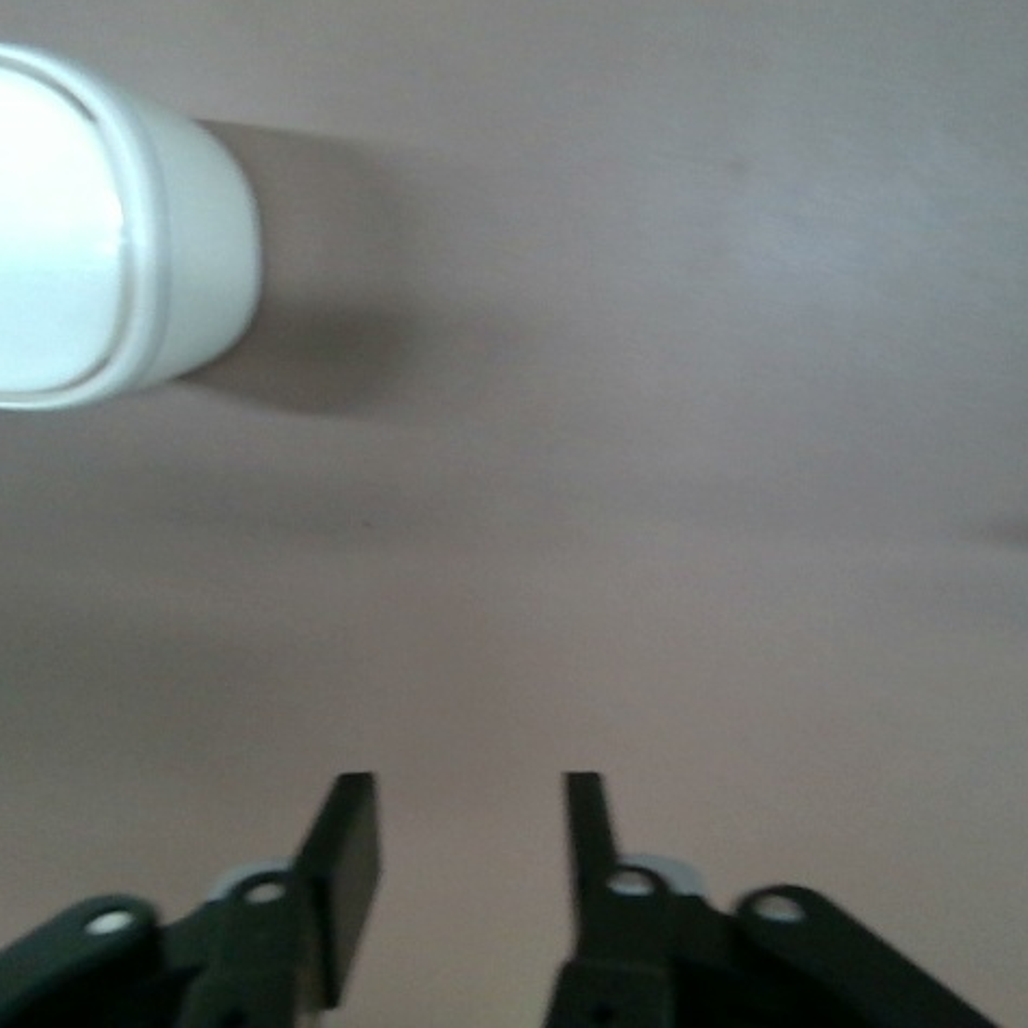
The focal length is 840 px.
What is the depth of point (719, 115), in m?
0.399
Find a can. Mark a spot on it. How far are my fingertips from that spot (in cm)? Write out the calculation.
Where the fingertips would meet: pixel (476, 796), depth: about 15.5 cm
Can: pixel (22, 217), depth: about 30.4 cm
Forward = object depth - fingertip depth = 30.4 - 15.5 = 14.9 cm
Right of the fingertips: about -17.7 cm
Down from the fingertips: about -16.1 cm
Total distance = sqrt(forward^2 + right^2 + down^2) = sqrt(14.9^2 + (-17.7)^2 + (-16.1)^2) = 28.2 cm
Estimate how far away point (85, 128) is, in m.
0.293
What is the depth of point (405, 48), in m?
0.398
